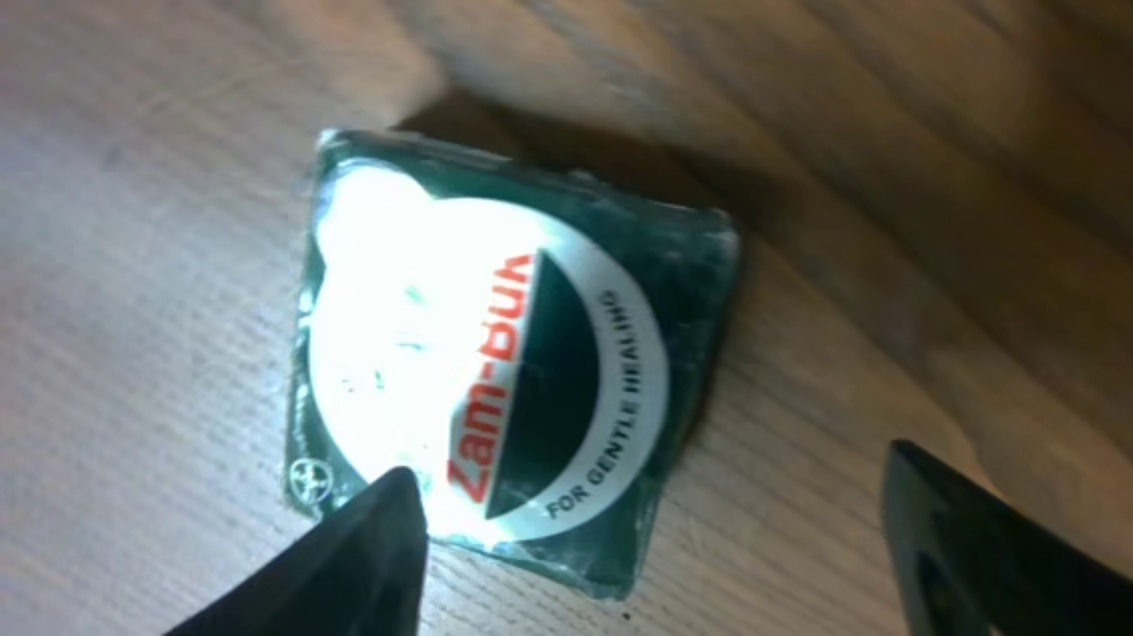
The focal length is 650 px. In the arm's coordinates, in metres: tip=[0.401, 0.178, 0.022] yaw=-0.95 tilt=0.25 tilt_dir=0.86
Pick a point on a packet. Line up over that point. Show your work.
Packet: at (513, 299)
Where the gripper would land: (635, 492)
Offset right in the image ≈ -0.017 m
Offset up in the image ≈ 0.031 m
Image right, in the arm's axes = (cos(yaw), sin(yaw)) = (cos(-0.95), sin(-0.95)) = (0.582, -0.813)
Image up, in the arm's axes = (-sin(yaw), cos(yaw)) = (0.813, 0.582)
Move = offset right × image right + offset up × image up = -0.017 × (0.582, -0.813) + 0.031 × (0.813, 0.582) = (0.015, 0.032) m
New position = tip + move = (0.401, 0.178) + (0.015, 0.032) = (0.416, 0.210) m
Length of the move = √(0.015² + 0.032²) = 0.035 m
Lined up already (within 0.02 m)? 0.035 ≥ 0.02, so no
